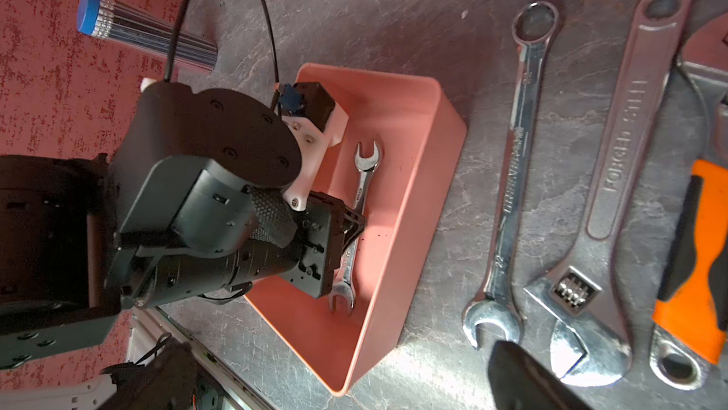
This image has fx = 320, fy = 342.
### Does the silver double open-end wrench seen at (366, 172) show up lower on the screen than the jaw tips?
No.

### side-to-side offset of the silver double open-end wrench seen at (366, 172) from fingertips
3 centimeters to the right or so.

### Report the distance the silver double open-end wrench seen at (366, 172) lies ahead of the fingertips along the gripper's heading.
That'd be 24 centimeters.

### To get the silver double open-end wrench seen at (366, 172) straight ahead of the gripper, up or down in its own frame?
Shift down.

